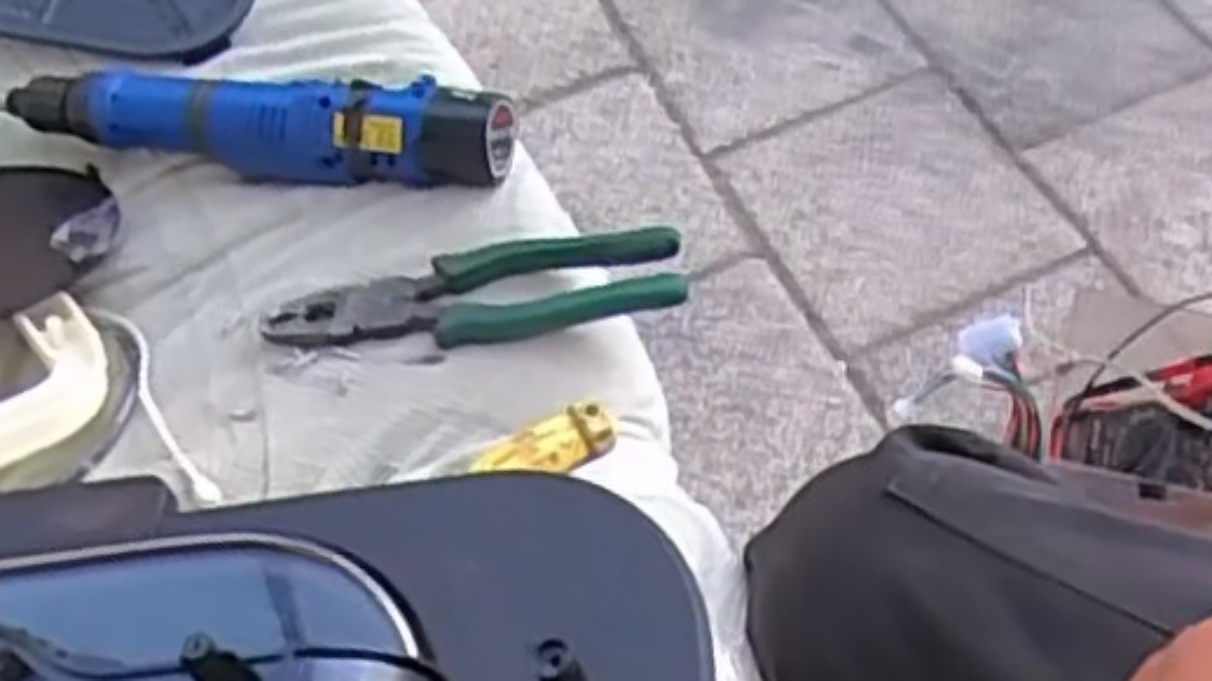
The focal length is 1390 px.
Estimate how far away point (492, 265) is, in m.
0.666
